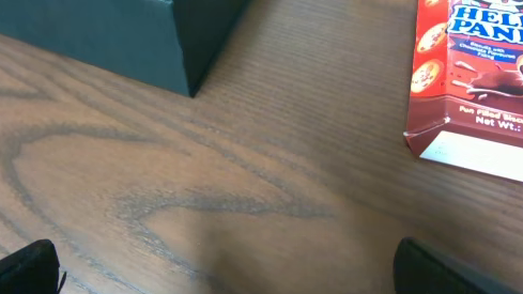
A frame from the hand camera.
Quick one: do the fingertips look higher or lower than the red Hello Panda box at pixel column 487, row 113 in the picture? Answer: In the picture, the fingertips appear lower than the red Hello Panda box at pixel column 487, row 113.
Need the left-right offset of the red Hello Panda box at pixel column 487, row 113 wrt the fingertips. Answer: For the red Hello Panda box: 5.2 in right.
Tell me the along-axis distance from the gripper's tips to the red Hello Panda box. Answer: 3.5 in forward.
